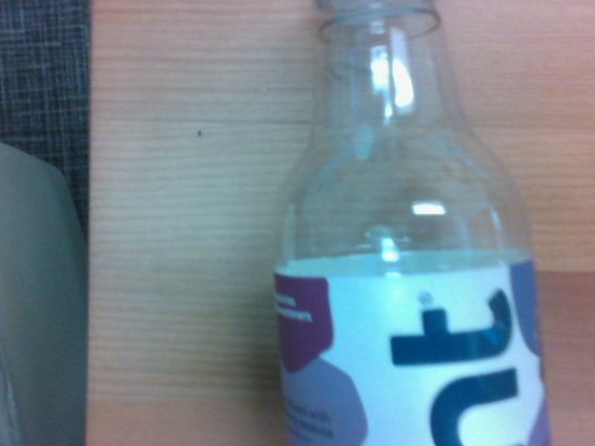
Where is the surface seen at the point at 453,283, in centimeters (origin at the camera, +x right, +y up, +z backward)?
(3.3, -1.3, -13.8)

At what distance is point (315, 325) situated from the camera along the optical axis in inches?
5.76

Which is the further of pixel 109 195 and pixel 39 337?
pixel 39 337

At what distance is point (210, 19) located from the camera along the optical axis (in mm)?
196

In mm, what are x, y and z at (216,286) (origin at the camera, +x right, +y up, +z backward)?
(-24, -19, -193)

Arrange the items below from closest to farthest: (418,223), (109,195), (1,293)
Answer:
(418,223)
(109,195)
(1,293)

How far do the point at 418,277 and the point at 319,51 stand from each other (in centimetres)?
7.0

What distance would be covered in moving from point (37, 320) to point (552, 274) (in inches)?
13.37

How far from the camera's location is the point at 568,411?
0.639ft

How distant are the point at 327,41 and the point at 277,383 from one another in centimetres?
9.8

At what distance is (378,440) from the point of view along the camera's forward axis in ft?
0.453

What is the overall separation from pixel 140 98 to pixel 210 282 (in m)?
0.059

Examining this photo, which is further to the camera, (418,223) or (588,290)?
(588,290)

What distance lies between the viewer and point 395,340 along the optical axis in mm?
138

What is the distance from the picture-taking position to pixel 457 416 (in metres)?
0.137

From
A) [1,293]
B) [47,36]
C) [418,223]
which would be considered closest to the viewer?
[418,223]

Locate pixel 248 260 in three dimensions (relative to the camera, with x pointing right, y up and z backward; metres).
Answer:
(-0.015, -0.011, -0.194)

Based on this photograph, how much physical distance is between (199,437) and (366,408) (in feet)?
0.238

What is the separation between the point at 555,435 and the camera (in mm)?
195

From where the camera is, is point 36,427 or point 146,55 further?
point 36,427

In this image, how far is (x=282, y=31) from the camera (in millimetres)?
197

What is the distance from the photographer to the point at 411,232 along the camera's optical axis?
14.4 centimetres

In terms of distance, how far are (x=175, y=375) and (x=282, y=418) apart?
0.034m
